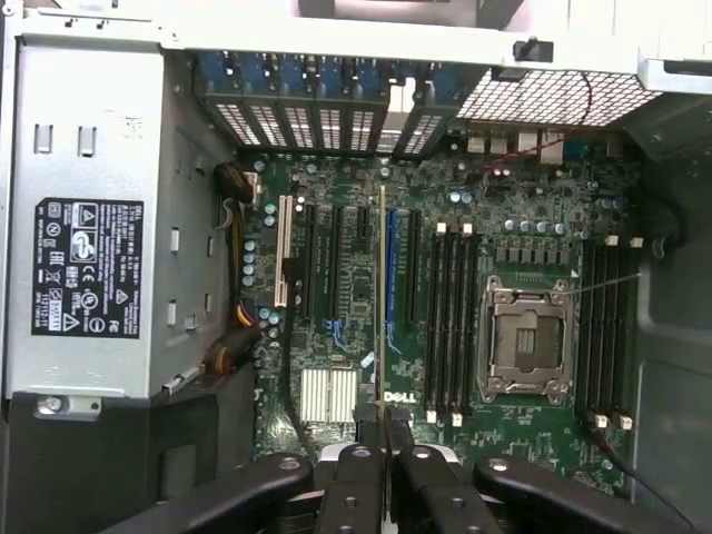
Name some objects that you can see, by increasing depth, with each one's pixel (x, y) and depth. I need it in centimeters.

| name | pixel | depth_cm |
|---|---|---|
| black cable bundle | [289, 265] | 32.7 |
| black cable bundle | [600, 439] | 33.2 |
| white PCI slot | [286, 203] | 33.6 |
| black RAM slot | [363, 214] | 34.1 |
| black RAM slot | [310, 213] | 34.2 |
| black RAM slot | [335, 251] | 34.3 |
| green computer motherboard | [411, 250] | 34.4 |
| black RAM slot | [415, 216] | 34.6 |
| blue PCIe slot | [392, 239] | 34.6 |
| black RAM slot | [445, 267] | 35.0 |
| black RAM slot | [434, 306] | 35.0 |
| black RAM slot | [467, 303] | 35.1 |
| black RAM slot | [452, 302] | 35.1 |
| black RAM slot | [599, 295] | 35.3 |
| silver CPU socket | [526, 336] | 35.3 |
| black RAM slot | [609, 355] | 35.3 |
| black RAM slot | [583, 367] | 35.4 |
| black RAM slot | [629, 258] | 35.4 |

